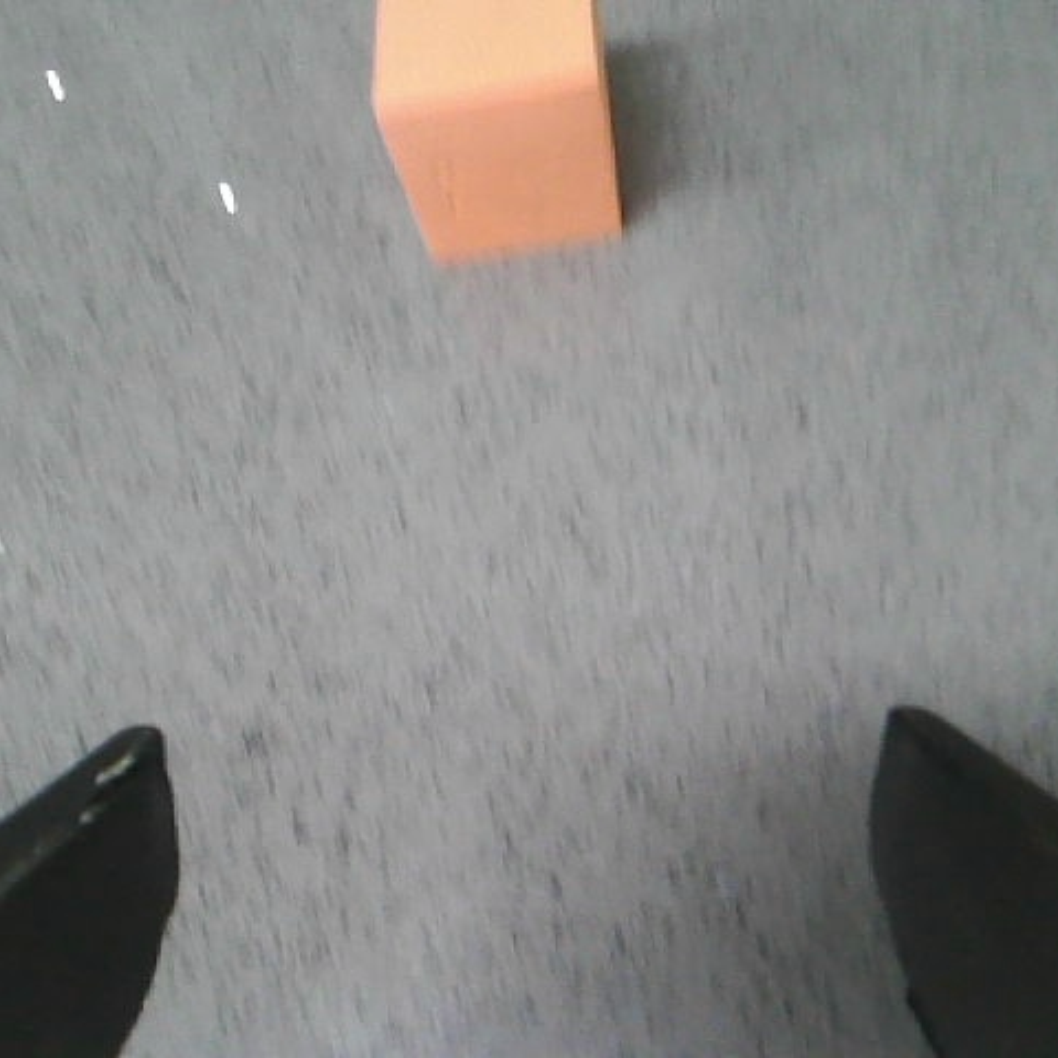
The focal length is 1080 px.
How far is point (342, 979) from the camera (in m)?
0.255
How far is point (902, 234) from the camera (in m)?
0.318
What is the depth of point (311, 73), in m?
0.393
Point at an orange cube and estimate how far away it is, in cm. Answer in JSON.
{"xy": [490, 87], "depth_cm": 28.3}
